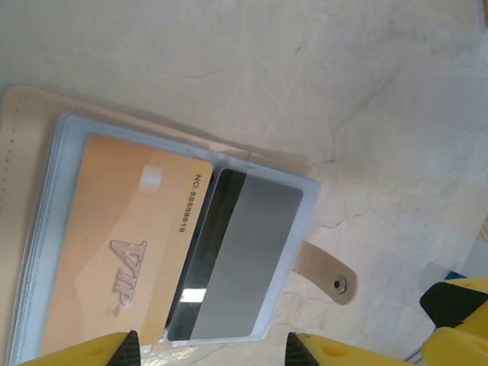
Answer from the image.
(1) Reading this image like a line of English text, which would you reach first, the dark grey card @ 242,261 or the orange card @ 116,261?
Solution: the orange card
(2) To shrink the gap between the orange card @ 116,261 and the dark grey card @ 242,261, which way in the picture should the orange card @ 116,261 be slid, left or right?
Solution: right
